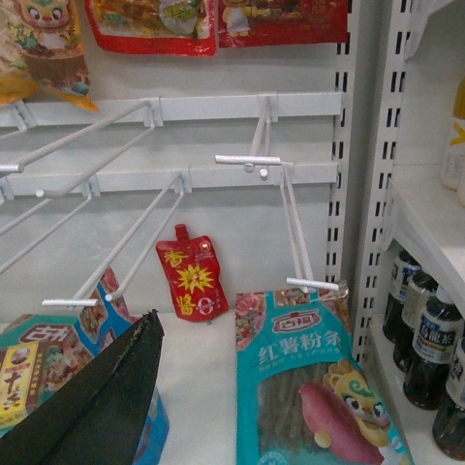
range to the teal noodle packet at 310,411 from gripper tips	40.8 cm
